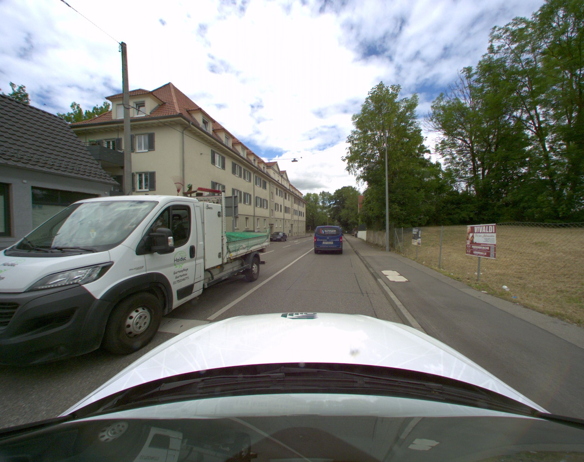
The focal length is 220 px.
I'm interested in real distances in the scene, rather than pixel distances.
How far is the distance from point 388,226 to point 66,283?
1558 centimetres

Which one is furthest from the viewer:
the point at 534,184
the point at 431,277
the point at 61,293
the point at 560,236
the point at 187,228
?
the point at 534,184

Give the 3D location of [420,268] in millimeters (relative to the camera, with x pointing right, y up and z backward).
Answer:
(4524, -1385, -7941)

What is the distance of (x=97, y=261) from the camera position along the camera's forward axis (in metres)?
2.55

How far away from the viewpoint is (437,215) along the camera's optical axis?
69.6ft

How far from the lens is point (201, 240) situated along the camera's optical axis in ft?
13.6

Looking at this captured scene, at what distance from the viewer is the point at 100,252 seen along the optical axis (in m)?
2.56

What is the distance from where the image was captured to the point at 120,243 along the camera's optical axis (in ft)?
8.92

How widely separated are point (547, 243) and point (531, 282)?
19.8ft

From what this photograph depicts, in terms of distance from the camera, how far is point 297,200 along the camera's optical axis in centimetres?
6045

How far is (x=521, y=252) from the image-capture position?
8437 mm

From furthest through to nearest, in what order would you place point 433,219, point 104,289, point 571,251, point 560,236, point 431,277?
point 433,219
point 560,236
point 571,251
point 431,277
point 104,289

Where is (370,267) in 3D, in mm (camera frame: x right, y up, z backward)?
(2854, -1427, -8366)

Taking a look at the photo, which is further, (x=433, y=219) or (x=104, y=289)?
(x=433, y=219)

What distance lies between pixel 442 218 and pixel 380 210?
7628 mm

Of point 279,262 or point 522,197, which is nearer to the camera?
point 279,262

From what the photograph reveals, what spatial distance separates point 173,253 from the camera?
3.45 meters

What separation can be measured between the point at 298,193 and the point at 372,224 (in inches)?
1762

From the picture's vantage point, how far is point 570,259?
21.6ft

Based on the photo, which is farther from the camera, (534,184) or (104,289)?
(534,184)

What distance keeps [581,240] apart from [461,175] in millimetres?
17921

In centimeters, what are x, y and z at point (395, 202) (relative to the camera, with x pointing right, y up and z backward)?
(759, 205, -1671)

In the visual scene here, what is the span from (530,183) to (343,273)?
63.3 feet
